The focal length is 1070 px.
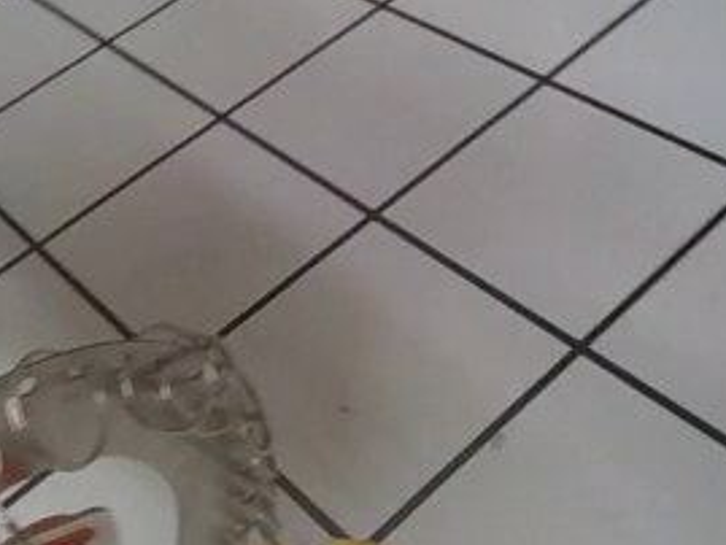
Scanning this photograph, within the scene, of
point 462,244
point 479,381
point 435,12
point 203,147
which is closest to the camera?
point 479,381

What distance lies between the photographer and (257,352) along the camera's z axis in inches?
14.89

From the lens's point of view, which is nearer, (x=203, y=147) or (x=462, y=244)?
(x=462, y=244)

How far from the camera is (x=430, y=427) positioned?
1.136 feet

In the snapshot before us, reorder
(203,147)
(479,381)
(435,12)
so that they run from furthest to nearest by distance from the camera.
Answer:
1. (435,12)
2. (203,147)
3. (479,381)

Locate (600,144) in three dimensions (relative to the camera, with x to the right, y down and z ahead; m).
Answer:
(0.092, -0.050, 0.420)

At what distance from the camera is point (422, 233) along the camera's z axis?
1.324ft

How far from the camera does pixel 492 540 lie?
1.040ft

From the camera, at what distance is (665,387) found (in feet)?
1.124

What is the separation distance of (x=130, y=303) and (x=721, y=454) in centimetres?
21.4

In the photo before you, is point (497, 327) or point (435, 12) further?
point (435, 12)

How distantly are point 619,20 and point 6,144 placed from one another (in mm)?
284

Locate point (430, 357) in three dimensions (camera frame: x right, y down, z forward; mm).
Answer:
(22, 28, 364)

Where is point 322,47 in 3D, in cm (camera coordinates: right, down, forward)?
(-1.9, -10.6, 49.5)

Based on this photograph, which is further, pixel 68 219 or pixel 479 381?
pixel 68 219

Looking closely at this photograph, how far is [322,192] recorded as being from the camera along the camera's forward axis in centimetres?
42.8

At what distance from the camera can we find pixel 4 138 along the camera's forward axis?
19.25 inches

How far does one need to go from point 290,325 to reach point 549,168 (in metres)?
0.119

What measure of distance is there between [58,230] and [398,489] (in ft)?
0.638

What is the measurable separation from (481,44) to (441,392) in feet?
0.616

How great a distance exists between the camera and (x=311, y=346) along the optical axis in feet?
1.235

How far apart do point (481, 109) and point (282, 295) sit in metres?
0.122

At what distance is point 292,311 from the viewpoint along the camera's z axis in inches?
15.29
